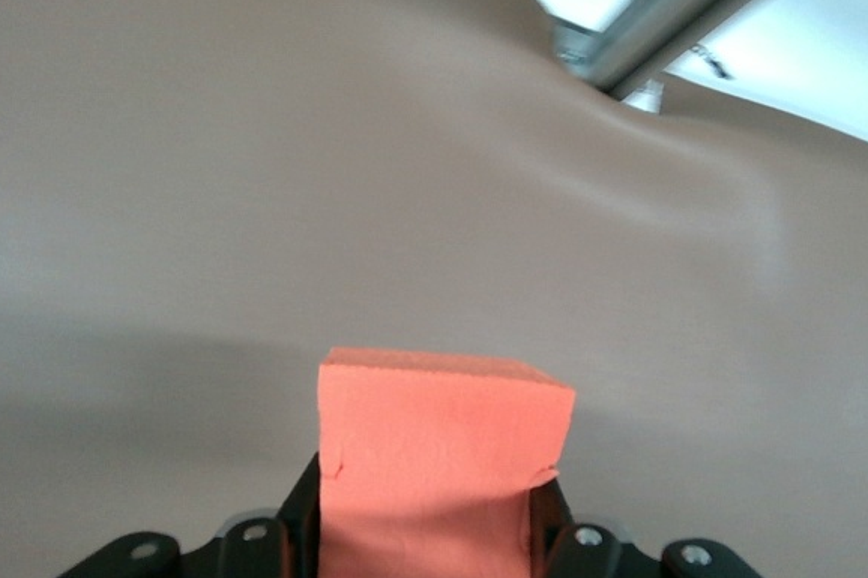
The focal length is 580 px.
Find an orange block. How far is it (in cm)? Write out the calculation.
Position in the image: (439, 443)
Endpoints: (322, 493), (528, 503)
Span in the image = √((528 − 322)² + (503 − 493)²) = 206 px
True span ≈ 4.8 cm
Distance from the camera = focal length × true span / span in the image = 580 × 4.8 / 206 = 13.5 cm
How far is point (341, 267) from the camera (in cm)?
34.3
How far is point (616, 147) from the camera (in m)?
0.406
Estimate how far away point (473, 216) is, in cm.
36.9
